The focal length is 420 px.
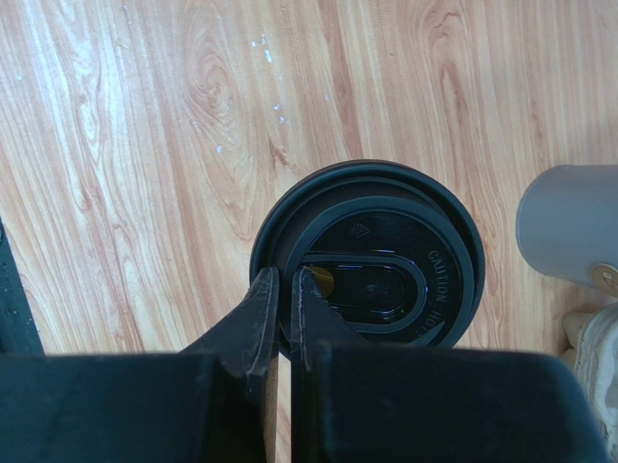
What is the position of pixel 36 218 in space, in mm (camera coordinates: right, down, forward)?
(-194, -9, 282)

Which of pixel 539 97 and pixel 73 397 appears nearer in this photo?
pixel 73 397

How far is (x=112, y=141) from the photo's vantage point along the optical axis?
0.949 ft

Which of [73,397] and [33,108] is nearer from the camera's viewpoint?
[73,397]

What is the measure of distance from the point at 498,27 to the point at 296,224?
0.319 m

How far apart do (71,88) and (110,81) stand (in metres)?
0.026

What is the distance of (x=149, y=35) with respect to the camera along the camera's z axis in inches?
11.29

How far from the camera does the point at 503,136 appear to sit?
0.374m

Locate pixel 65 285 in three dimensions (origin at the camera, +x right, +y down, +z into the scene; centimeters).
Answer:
(-17.9, 4.0, 29.3)

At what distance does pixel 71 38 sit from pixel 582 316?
1.585ft

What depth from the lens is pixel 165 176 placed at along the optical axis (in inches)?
11.91

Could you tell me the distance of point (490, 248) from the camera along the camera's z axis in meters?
0.385

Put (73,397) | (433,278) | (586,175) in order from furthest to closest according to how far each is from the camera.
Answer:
(586,175) > (433,278) > (73,397)

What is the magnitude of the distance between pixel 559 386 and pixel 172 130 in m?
0.304

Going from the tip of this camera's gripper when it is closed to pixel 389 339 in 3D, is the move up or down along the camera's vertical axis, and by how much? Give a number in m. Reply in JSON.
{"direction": "down", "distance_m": 0.023}

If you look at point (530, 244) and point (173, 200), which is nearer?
point (173, 200)

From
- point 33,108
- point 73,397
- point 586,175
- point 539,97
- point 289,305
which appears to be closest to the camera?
point 73,397

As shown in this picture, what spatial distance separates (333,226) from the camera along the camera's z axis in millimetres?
143

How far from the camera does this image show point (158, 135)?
0.975 ft

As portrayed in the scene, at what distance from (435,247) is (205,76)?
0.752ft

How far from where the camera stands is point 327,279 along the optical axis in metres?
0.147

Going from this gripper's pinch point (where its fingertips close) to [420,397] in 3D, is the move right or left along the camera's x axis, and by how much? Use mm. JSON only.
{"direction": "right", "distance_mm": 18}

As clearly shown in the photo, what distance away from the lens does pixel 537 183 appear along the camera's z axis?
1.259 ft

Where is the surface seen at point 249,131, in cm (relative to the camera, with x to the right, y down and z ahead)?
(-4.6, -7.6, 31.5)

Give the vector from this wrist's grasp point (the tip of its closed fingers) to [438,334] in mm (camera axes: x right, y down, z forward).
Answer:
(57, 21, 5)

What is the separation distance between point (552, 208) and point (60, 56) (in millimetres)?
395

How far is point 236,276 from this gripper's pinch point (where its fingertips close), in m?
0.185
